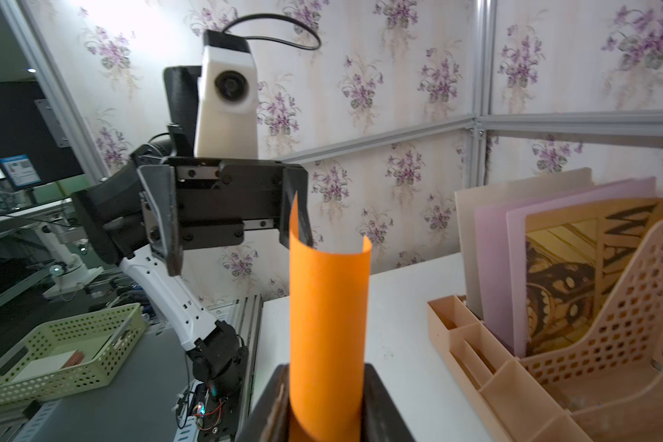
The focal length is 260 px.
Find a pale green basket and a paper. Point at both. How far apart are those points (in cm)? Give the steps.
Pale green basket: at (82, 332), depth ≈ 77.6 cm
Paper: at (328, 299), depth ≈ 6.4 cm
Difference across the image ≈ 76.4 cm
Depth difference = 77.6 − 6.4 = 71.2 cm
Total distance = √(difference across the image² + depth difference²) = √(76.4² + 71.2²) = 104.4 cm
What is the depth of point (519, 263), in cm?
39.2
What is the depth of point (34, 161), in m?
0.672
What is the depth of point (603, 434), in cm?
35.8
